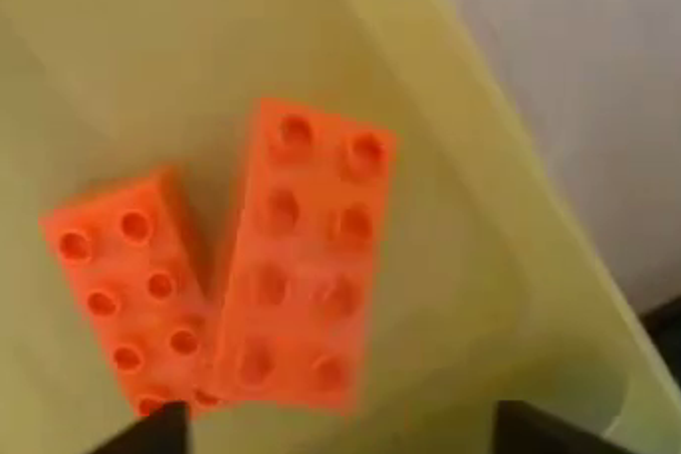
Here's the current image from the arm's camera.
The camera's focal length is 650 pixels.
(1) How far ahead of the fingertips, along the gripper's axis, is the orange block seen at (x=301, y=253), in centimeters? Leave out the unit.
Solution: 4.4
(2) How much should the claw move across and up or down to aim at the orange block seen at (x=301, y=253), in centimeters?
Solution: left 0.6; up 1.8
